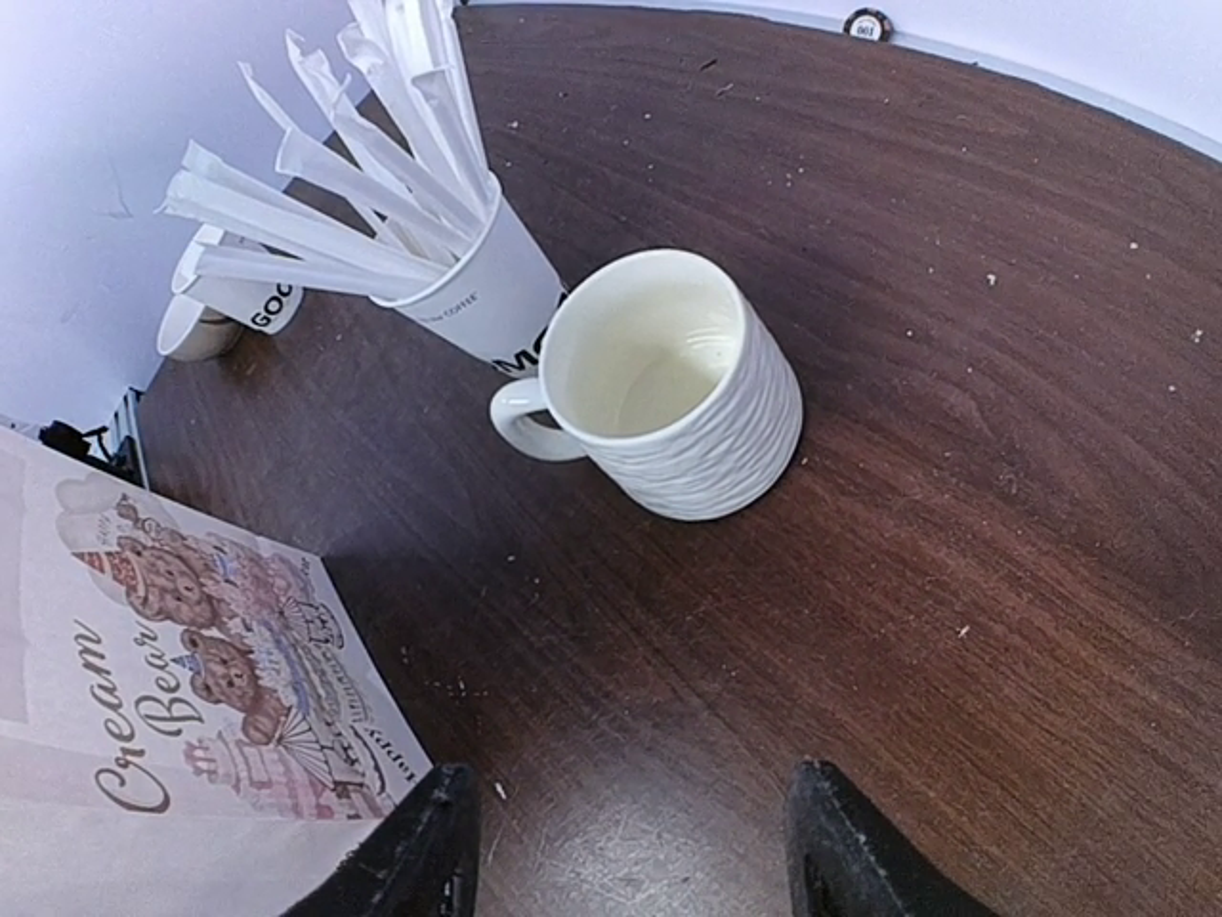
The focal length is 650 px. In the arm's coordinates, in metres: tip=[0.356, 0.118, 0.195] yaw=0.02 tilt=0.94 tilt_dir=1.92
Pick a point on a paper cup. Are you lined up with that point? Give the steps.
Paper cup: pixel (493, 304)
Going straight down, the gripper lands at: (809, 758)
Gap right in the image ≈ -0.118 m
Gap up in the image ≈ 0.213 m
Image right, in the arm's axes = (cos(yaw), sin(yaw)) = (cos(0.02), sin(0.02)) = (1.000, 0.020)
Image up, in the arm's axes = (-sin(yaw), cos(yaw)) = (-0.020, 1.000)
Move = gap right × image right + gap up × image up = -0.118 × (1.000, 0.020) + 0.213 × (-0.020, 1.000) = (-0.122, 0.211) m
Target = tip + move = (0.356, 0.118) + (-0.122, 0.211) = (0.234, 0.329) m
Length of the move = √((-0.122)² + 0.211²) = 0.244 m
Lined up (within 0.02 m)? 0.244 ≥ 0.02, so no
